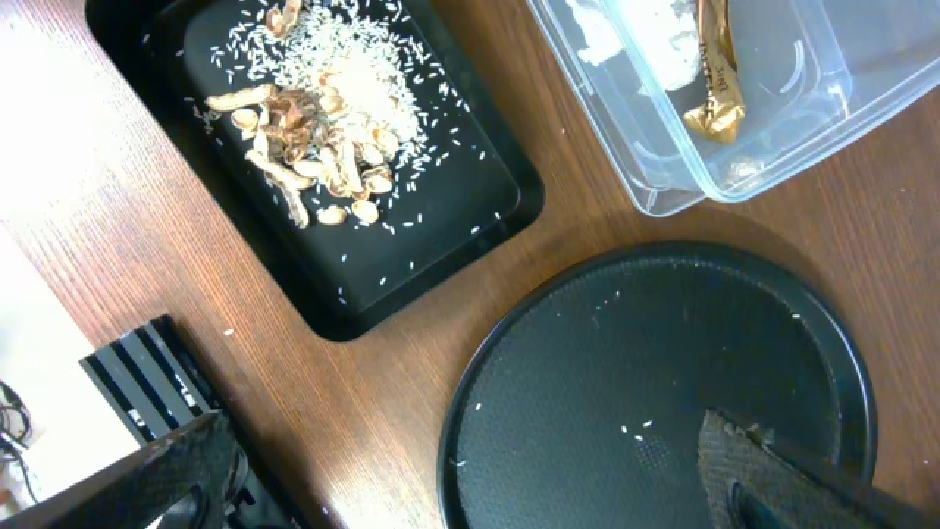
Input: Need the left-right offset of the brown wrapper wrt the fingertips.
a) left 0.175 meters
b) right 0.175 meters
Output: b
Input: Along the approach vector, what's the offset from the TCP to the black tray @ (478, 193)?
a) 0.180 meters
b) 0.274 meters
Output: b
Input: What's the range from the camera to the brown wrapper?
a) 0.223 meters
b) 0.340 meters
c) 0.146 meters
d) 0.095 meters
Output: b
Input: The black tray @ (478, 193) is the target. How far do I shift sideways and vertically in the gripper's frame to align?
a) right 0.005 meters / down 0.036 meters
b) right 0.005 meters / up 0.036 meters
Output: a
